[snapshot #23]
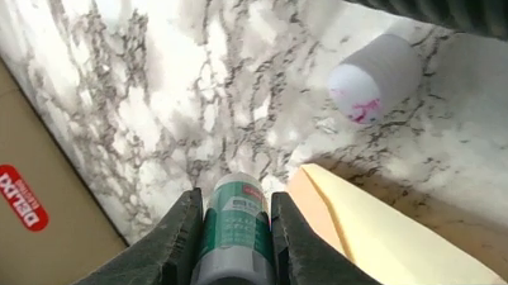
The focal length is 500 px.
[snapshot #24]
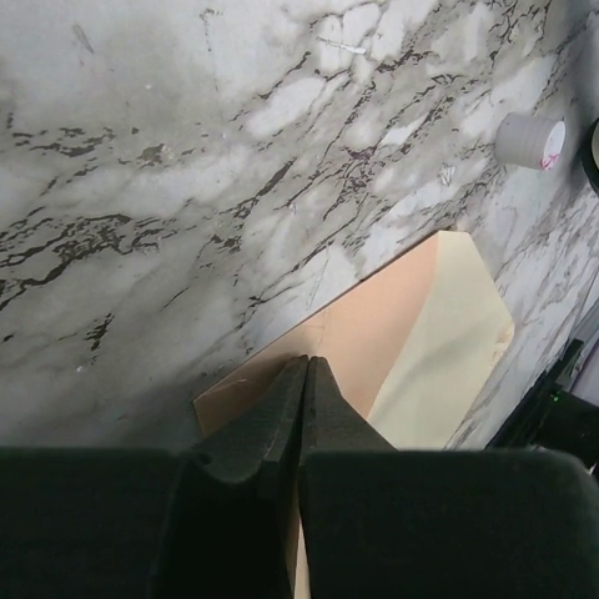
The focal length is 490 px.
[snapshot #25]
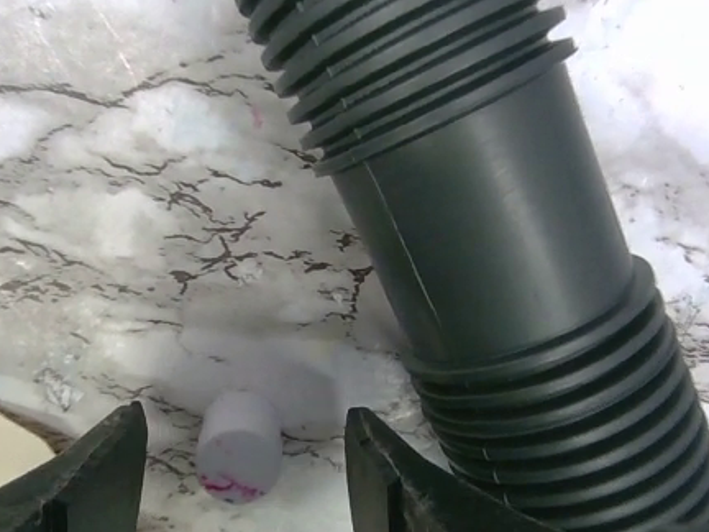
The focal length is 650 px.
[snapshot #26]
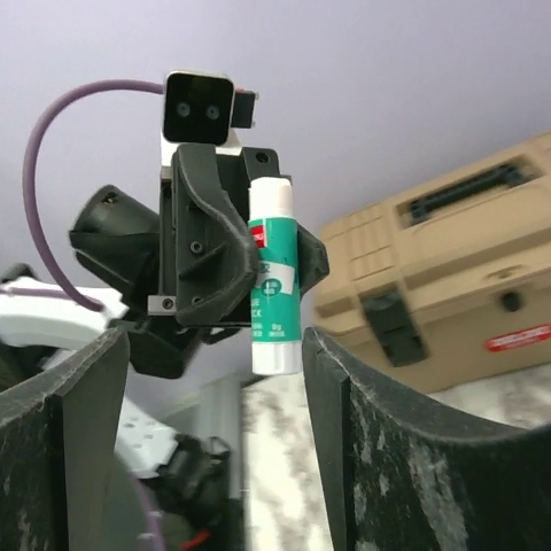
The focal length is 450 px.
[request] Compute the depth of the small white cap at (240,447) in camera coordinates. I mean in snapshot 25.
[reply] 14.4 cm.
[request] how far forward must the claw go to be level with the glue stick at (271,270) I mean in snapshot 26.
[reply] Roughly 3.1 cm ahead of the tips.
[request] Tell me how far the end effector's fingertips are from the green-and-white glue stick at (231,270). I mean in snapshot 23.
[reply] Around 4.3 cm to the green-and-white glue stick at (231,270).
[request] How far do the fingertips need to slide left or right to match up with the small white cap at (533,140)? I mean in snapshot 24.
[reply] About 8.7 cm to the right.
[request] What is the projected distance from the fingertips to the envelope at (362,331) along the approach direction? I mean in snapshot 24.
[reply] About 2.4 cm along the axis.
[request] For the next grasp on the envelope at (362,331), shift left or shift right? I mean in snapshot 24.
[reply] Confirmed: right.
